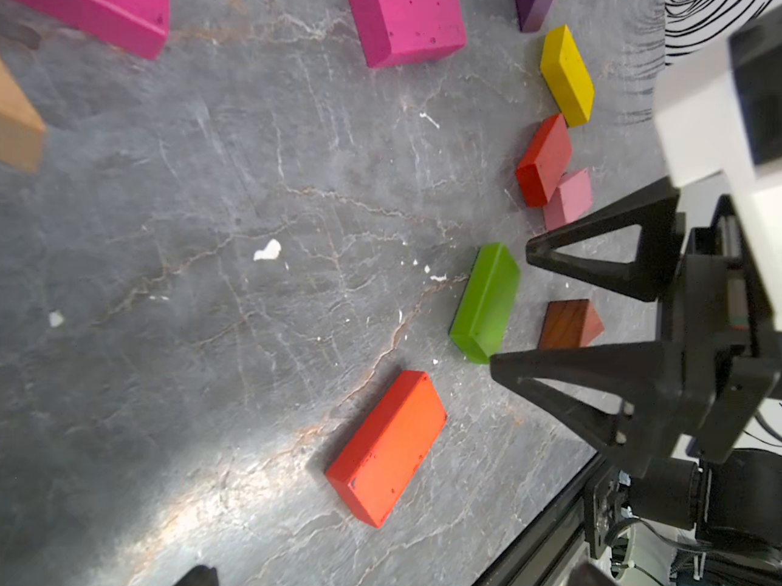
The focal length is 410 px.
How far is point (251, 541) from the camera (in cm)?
14.3
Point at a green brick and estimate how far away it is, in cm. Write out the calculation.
Pixel: (485, 302)
Opposite edges: (468, 359), (506, 246)
Size in pixels = √((506 − 468)² + (359 − 246)²) = 119 px
Physical size ≈ 6.5 cm
Distance from the camera = focal length × physical size ÷ size in pixels = 410 × 6.5 ÷ 119 = 22.4 cm
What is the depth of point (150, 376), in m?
0.119
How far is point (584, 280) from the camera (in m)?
0.248
